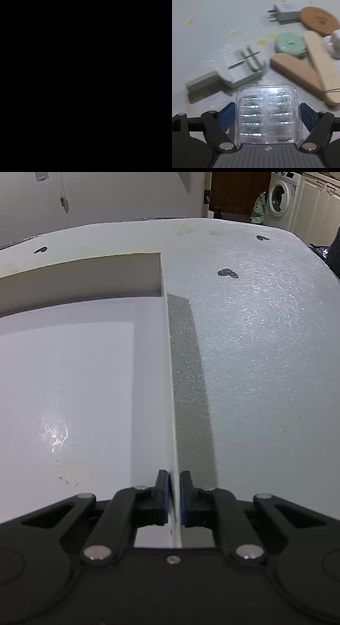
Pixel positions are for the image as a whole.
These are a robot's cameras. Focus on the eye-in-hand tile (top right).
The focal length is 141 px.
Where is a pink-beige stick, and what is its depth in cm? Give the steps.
Pixel: (292, 72)
Opposite edges: (273, 55), (321, 85)
Apparent size = √((321 - 273)² + (85 - 55)²) = 57 px
Actual size ≈ 7.9 cm
Depth = focal length · actual size / apparent size = 141 · 7.9 / 57 = 19.5 cm
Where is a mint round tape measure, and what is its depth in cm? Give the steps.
Pixel: (290, 44)
Opposite edges: (274, 40), (305, 47)
Apparent size = √((305 - 274)² + (47 - 40)²) = 32 px
Actual size ≈ 5.1 cm
Depth = focal length · actual size / apparent size = 141 · 5.1 / 32 = 22.5 cm
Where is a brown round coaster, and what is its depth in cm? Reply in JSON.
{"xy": [320, 21], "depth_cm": 26.8}
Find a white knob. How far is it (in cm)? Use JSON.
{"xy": [338, 44], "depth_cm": 21.8}
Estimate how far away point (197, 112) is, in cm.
15.9
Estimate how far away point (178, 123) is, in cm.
7.9
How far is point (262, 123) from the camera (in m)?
0.127
